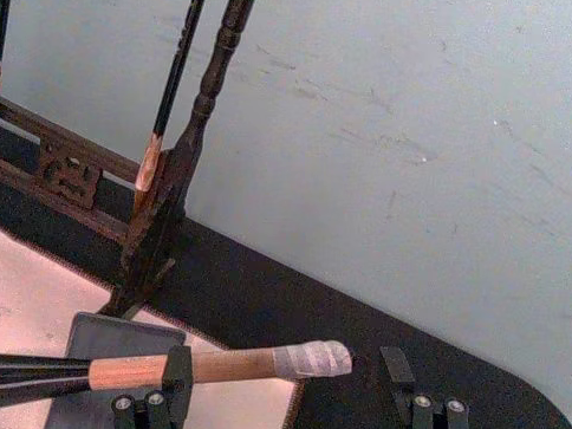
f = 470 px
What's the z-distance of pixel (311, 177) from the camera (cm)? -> 44.7
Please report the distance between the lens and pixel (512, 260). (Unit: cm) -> 43.0
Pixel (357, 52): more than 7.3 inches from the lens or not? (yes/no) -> yes
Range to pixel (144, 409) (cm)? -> 13.4
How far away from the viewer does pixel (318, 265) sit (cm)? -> 47.7
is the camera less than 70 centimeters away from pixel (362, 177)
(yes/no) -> yes
